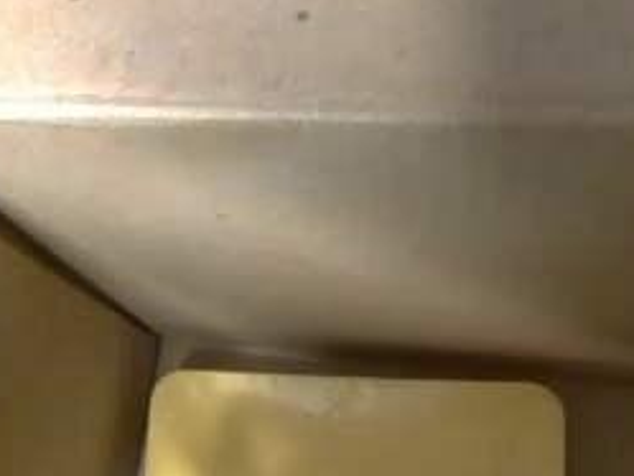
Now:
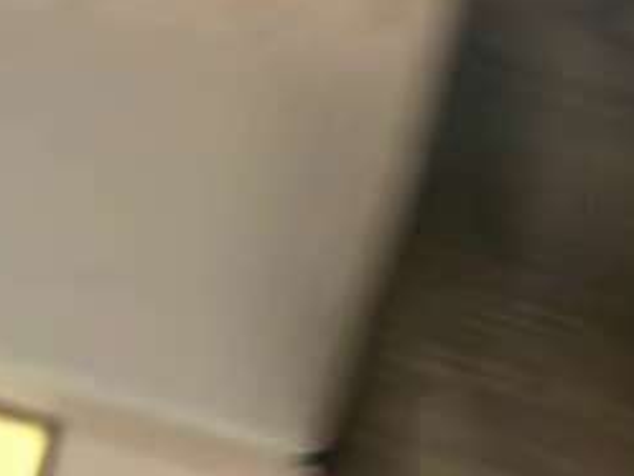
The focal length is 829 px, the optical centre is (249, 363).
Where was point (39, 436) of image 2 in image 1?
[552, 395]
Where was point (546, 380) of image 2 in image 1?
out of view
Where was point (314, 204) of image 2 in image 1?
out of view
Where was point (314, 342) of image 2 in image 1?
out of view
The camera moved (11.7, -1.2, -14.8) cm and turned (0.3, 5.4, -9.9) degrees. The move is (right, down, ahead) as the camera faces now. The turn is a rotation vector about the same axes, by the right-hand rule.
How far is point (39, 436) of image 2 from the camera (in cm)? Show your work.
In image 1: (552, 395)
Lens distortion: small
With the camera's turn undone = (552, 395) rotated by (-0.3, -5.4, 9.9) degrees = (457, 442)
Disparity in x = 457 - 39 = 418 px
Pixels from centre = 457 - 249 = 208 px
Depth = (focal length * move right - pixels from centre * move ahead) / disparity = (829 * 11.7 - 208 * (-14.8)) / 418 = (9699.3 - (-3078.4)) / 418 = 12777.7 / 418 = 30.6 cm
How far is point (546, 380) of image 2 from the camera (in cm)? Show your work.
In image 1: out of view, so can't triangulate
Depth: about 30.1 cm
